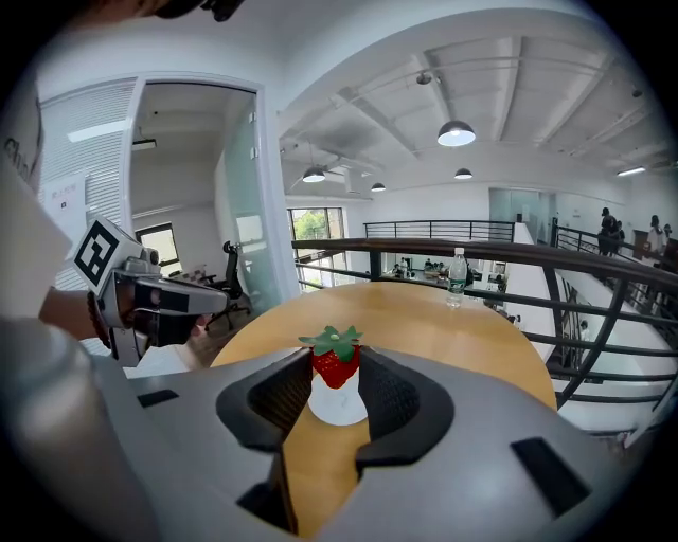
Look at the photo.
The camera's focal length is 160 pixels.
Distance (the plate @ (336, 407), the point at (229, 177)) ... 2.3 meters
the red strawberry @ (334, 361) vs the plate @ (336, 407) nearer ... The red strawberry
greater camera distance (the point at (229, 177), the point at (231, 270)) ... The point at (231, 270)
